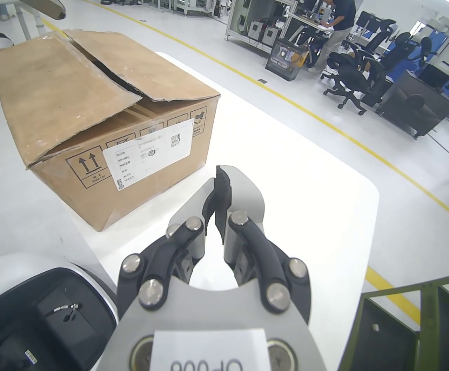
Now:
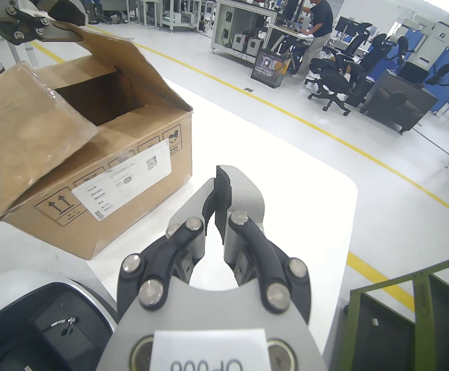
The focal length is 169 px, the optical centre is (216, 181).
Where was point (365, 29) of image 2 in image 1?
[388, 26]
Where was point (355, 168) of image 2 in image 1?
[366, 171]
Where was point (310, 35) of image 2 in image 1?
[331, 28]
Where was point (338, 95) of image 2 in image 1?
[355, 92]
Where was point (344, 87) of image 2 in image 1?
[362, 85]
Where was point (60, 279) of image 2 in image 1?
[64, 264]
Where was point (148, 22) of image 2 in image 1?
[162, 5]
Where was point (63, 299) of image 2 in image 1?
[67, 284]
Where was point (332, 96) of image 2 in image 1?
[348, 94]
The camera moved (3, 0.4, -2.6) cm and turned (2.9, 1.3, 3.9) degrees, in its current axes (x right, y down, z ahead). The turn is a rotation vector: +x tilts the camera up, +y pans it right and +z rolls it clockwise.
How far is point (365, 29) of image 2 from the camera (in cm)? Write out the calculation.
In image 1: (388, 26)
Lens distortion: too large to triangulate
Depth by eye ≈ 226.9 cm
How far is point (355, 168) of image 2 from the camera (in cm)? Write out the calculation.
In image 1: (366, 171)
Lens distortion: too large to triangulate
Depth by eye ≈ 165.1 cm
